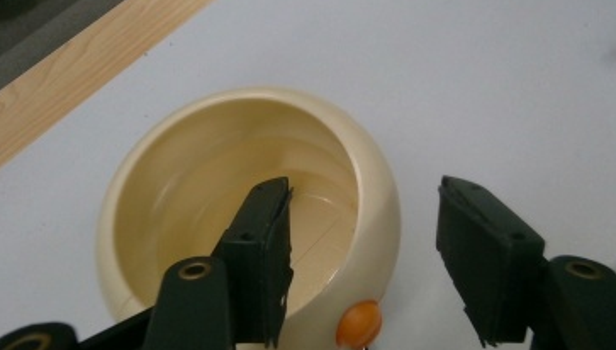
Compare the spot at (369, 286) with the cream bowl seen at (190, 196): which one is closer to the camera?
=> the spot at (369, 286)
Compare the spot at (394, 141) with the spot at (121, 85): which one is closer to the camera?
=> the spot at (394, 141)
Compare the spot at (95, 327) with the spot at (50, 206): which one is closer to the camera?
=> the spot at (95, 327)
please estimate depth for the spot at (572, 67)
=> 9.2in
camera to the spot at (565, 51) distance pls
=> 9.4in
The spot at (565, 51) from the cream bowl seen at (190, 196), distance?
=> 10.0in
